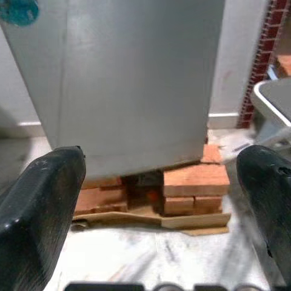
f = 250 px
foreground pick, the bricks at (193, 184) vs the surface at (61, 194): surface at (61, 194)
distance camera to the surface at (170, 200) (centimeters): 81.7
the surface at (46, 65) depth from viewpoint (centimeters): 54.9
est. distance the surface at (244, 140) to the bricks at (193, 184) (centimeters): 51.4
